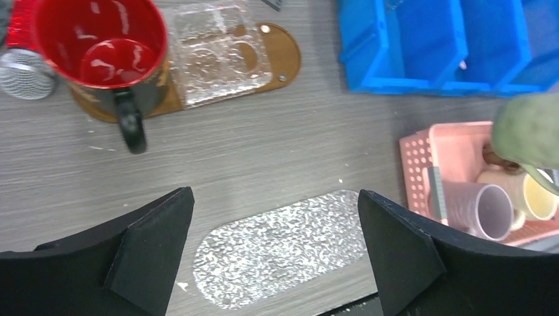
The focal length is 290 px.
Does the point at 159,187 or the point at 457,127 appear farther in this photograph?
the point at 457,127

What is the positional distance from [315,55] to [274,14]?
9.4cm

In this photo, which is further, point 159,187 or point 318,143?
point 318,143

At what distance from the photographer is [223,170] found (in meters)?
0.404

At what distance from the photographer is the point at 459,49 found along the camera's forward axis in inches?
16.96

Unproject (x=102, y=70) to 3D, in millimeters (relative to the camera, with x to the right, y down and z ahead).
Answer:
(-208, -104, 332)

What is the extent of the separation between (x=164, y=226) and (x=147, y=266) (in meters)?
0.018

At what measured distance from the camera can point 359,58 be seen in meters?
0.442

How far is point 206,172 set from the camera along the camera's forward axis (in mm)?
396

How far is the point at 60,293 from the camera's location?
0.060 meters

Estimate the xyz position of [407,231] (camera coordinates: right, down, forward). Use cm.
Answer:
(4.2, 2.4, 9.2)

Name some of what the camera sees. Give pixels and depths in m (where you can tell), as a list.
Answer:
- clear pebbled oval tray (283,247)
- red mug (99,46): 0.324 m

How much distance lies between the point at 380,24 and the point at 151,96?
31.3 centimetres

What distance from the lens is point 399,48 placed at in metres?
0.536

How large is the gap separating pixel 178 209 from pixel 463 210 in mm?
493

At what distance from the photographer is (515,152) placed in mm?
335

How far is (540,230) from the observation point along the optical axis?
51.3 centimetres

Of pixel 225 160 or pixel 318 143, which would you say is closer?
pixel 225 160
